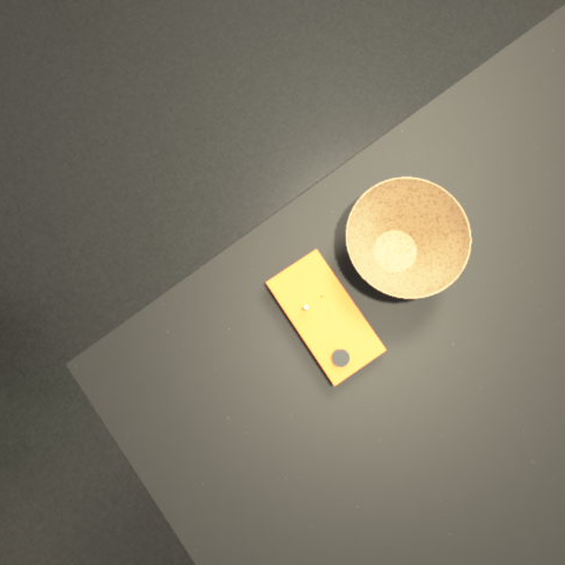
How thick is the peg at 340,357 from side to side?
2.7 centimeters.
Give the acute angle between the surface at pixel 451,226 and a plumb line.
28°.
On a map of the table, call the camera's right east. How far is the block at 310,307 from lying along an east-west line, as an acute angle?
57°.
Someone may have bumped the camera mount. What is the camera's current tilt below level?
80°.
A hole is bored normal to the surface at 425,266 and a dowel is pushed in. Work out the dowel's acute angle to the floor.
34°.
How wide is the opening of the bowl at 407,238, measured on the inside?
17.0 centimeters.
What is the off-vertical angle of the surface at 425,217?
32°.
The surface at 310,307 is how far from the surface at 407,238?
19.6 centimeters.
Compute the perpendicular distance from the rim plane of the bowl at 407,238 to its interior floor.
8.6 centimeters.
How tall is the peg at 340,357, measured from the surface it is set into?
0.8 centimeters.
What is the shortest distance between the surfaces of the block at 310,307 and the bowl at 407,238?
4.4 centimeters.
